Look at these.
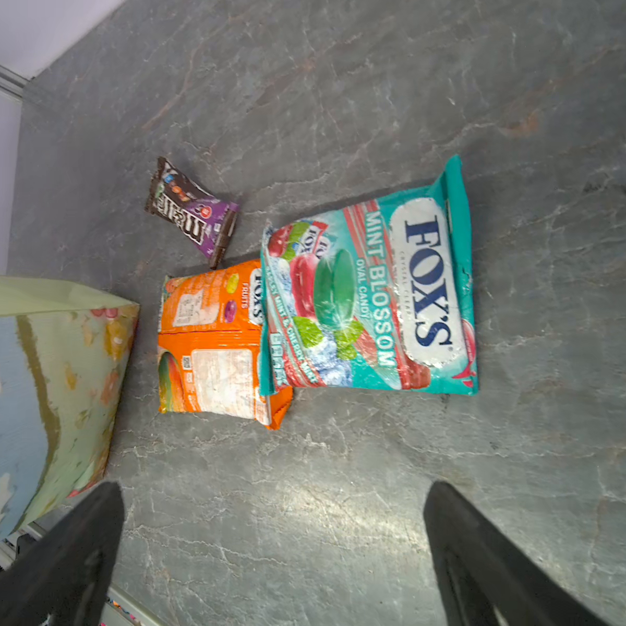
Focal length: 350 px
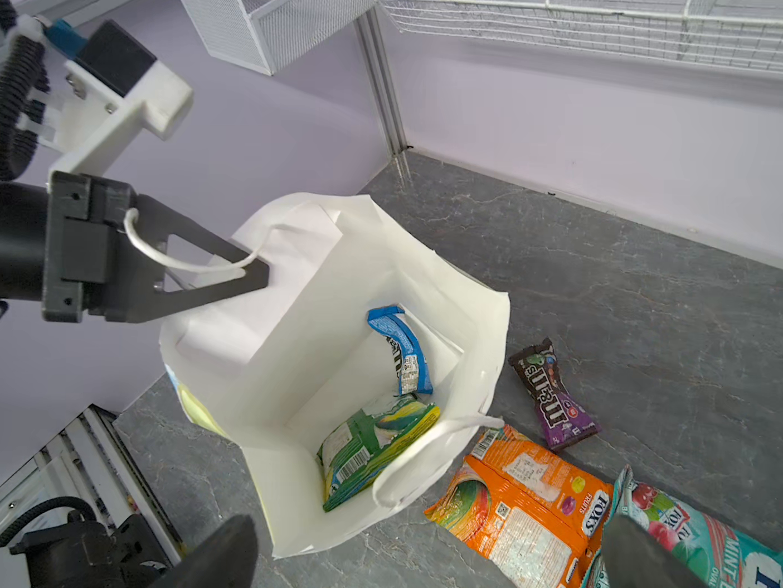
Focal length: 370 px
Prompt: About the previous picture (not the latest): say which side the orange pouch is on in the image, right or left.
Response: left

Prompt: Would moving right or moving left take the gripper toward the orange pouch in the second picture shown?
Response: right

